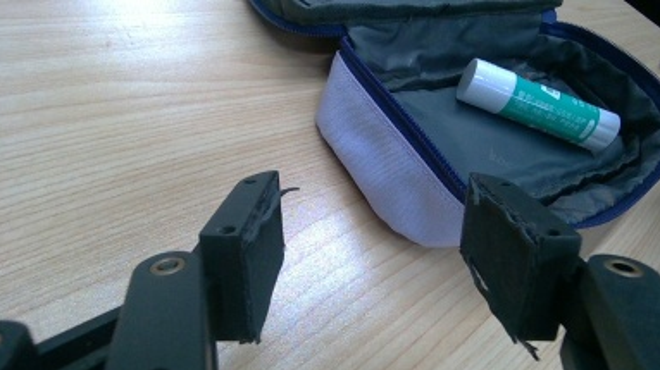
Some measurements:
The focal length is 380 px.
range to the pencil case	15.0 cm
object width the glue stick	2.4 cm
the glue stick depth value	21.3 cm
the glue stick major axis length	9.8 cm
